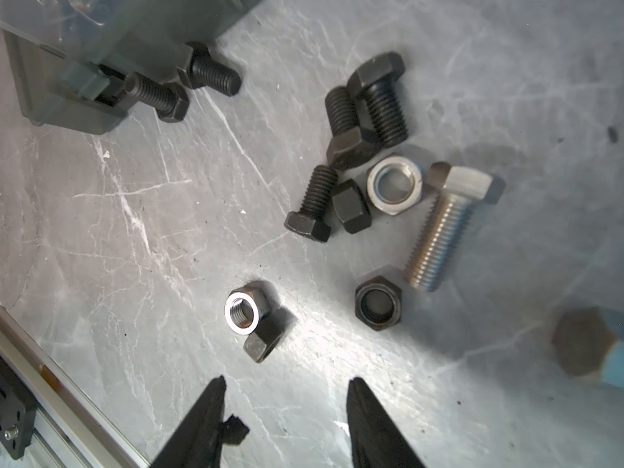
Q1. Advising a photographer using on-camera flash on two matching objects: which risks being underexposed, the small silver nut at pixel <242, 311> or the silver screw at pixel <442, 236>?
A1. the small silver nut

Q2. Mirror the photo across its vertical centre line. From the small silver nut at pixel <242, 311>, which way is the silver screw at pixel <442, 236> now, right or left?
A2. left

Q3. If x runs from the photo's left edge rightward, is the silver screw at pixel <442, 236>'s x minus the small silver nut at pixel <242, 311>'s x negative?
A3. no

